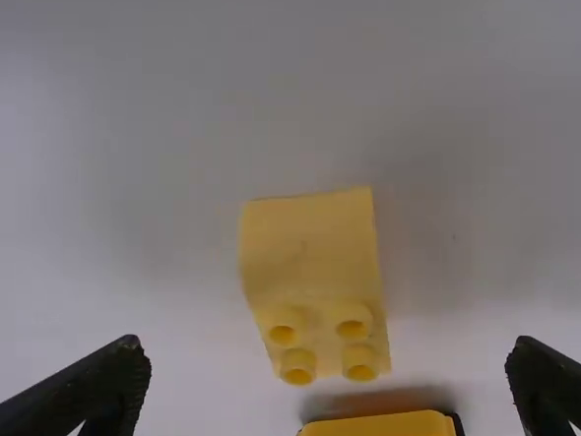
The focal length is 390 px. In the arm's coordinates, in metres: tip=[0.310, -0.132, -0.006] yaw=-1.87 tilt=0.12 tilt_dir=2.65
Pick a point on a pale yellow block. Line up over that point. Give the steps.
Pale yellow block: at (310, 259)
Going straight down, the gripper lands at: (325, 346)
Error right in the image ≈ -0.003 m
Error up in the image ≈ 0.026 m
Image right, in the arm's axes = (cos(yaw), sin(yaw)) = (cos(-1.87), sin(-1.87)) = (-0.295, -0.956)
Image up, in the arm's axes = (-sin(yaw), cos(yaw)) = (0.956, -0.295)
Move = error right × image right + error up × image up = -0.003 × (-0.295, -0.956) + 0.026 × (0.956, -0.295) = (0.026, -0.005) m
Goal = tip + move = (0.310, -0.132) + (0.026, -0.005) = (0.336, -0.137) m
Distance to move = √(0.026² + (-0.005)²) = 0.026 m
Lined up before the move (within 0.02 m)? 0.026 ≥ 0.02, so no
